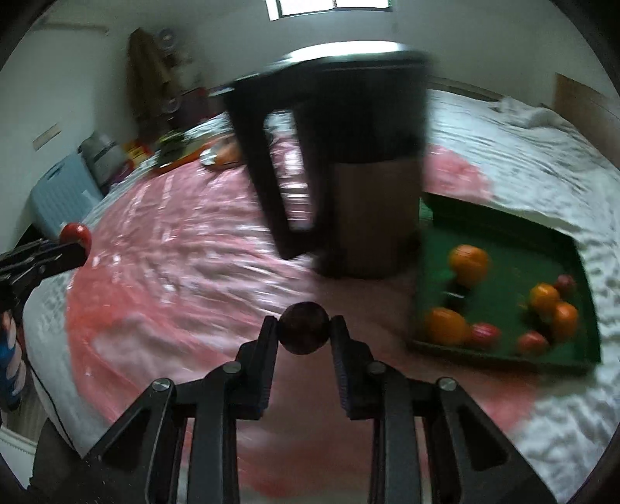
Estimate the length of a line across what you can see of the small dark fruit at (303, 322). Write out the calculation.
Real size ≈ 2.7 cm
Edge pixels: (303, 301), (303, 355)
Size in pixels = 355 − 301 = 54 px
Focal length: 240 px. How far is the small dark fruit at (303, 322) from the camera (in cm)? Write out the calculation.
Distance = focal length × real size / size in pixels = 240 × 2.7 / 54 = 12.0 cm
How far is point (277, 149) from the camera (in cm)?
48.1
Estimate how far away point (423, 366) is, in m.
0.173
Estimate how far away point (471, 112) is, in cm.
67.1
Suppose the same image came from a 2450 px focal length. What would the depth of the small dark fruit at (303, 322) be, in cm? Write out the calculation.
Distance = focal length × real size / size in pixels = 2450 × 2.7 / 54 = 122.5 cm
